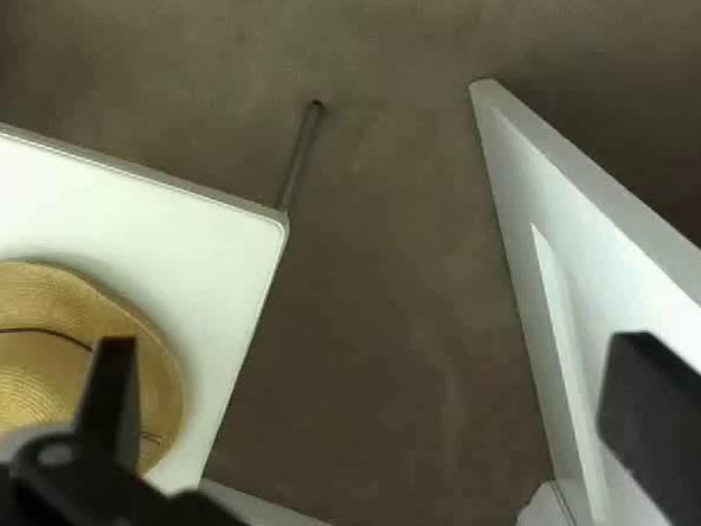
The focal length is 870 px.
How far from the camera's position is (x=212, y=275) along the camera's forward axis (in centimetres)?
82.4

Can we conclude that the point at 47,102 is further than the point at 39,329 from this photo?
Yes

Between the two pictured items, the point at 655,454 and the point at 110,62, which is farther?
the point at 110,62

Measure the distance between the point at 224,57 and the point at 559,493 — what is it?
0.871 meters

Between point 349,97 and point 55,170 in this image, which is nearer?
point 55,170

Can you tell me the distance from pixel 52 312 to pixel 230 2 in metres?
0.549

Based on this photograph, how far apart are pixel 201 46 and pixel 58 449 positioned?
1.131 metres

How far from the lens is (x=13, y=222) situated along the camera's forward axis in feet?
2.584

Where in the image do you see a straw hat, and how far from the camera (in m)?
[13,392], 0.756 m

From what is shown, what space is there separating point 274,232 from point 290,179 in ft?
1.455

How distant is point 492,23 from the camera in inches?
47.26

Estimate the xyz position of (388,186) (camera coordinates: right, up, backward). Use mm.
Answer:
(52, 111, -1280)

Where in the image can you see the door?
(602,263)

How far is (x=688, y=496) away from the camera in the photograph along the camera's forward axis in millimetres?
142

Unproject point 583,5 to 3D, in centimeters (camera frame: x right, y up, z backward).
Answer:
(29.9, 33.9, -120.3)

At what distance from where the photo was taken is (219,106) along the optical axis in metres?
1.217

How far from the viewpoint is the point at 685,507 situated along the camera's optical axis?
0.143 m

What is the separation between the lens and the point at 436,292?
1.351 meters

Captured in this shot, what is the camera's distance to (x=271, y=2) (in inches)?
45.85

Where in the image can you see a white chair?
[18,179]
